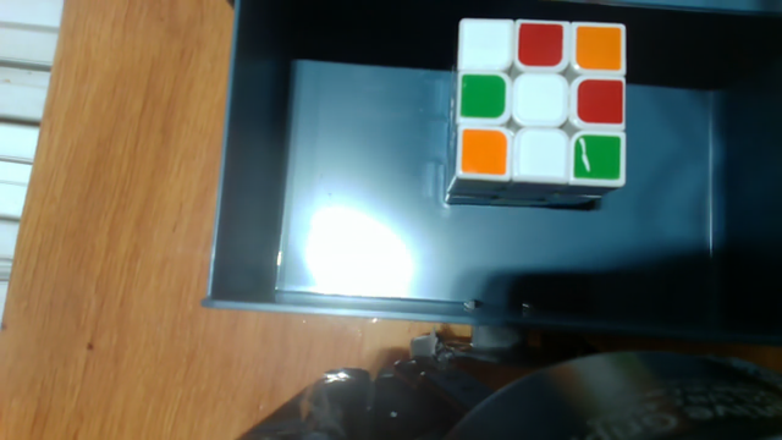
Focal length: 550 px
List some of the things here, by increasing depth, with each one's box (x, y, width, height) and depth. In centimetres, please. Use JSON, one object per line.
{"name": "rubik's cube", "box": [447, 18, 180, 187], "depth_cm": 19.5}
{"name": "dark metal tray", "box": [204, 0, 578, 343], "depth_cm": 24.9}

